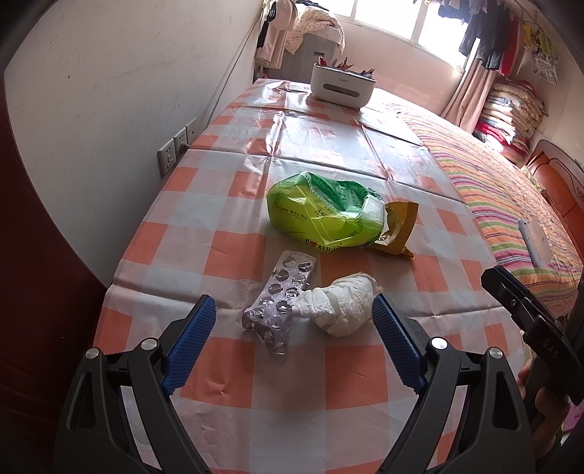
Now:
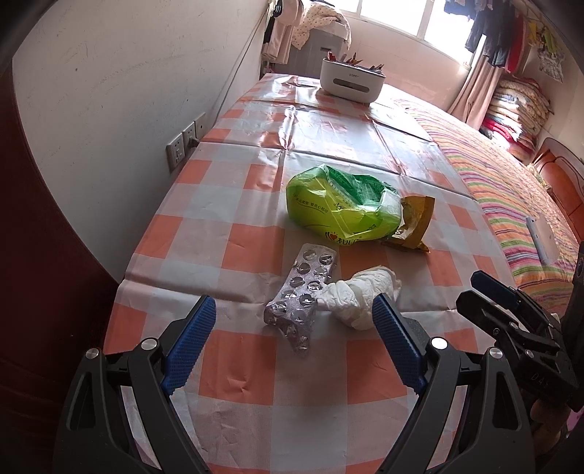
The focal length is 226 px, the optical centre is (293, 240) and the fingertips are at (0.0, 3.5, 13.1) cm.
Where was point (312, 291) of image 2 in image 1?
[289, 298]
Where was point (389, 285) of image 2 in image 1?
[368, 292]
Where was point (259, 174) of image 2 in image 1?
[244, 181]
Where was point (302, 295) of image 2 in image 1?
[279, 302]
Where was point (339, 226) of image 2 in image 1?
[319, 233]
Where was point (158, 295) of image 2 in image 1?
[143, 300]
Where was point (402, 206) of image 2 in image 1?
[386, 212]
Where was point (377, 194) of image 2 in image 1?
[360, 200]
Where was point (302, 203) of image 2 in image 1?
[282, 211]
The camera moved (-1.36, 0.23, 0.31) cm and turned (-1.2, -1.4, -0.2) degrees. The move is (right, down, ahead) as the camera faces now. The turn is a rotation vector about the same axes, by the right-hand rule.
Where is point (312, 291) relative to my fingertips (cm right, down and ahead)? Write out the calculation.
In image 1: (289, 298)
Lens distortion: small
Without the rotation = (289, 298) rotated by (1.2, 1.4, 0.2) degrees = (294, 293)
Disparity in x = 294 - 312 = -18 px
Pixels from centre = 294 - 293 = 1 px
Depth = (focal length · move right - pixels from centre · move ahead) / disparity = (226 · (-1.36) - 1 · 0.31) / (-18) = (-307.36 - 0.31) / (-18) = -307.67 / (-18) = 17.1 cm
Right of the camera ≈ 1.5 cm
Down from the camera ≈ 4.0 cm
From the fingertips = (right, down, depth) - fingertips = (1.5, 4.0, 17.1) - (0.0, 3.5, 13.1) = (1.5, 0.5, 4.0) cm
If I closed now, would that point be between the fingertips? no
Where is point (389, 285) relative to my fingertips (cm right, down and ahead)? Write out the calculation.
In image 1: (368, 292)
Lens distortion: too large to triangulate
Depth by eye ≈ 18.0 cm
Right of the camera ≈ 8.4 cm
Down from the camera ≈ 3.9 cm
From the fingertips = (right, down, depth) - fingertips = (8.4, 3.9, 18.0) - (0.0, 3.5, 13.1) = (8.4, 0.4, 4.9) cm
If I closed now, would that point be between the fingertips? no
